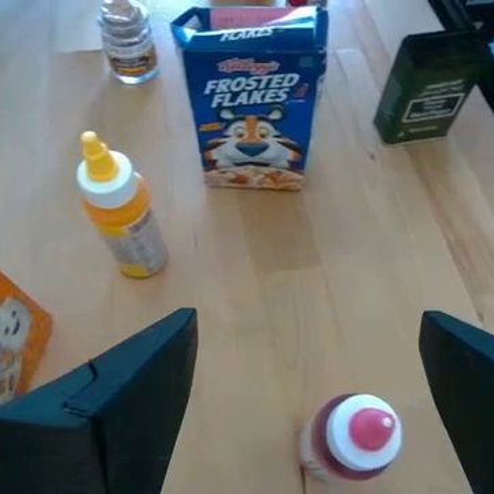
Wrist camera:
<question>Set the gripper width for the dark green tea tin at x=435, y=84: how wide is it?</question>
<answer>2.4 inches.</answer>
<question>which one is more distant the yellow-capped orange bottle at x=120, y=206 or the dark green tea tin at x=435, y=84</question>
<answer>The dark green tea tin.</answer>
<question>Give the depth of the red-capped bottle at x=356, y=438 relative to the camera.</question>
<answer>6.5 inches.</answer>
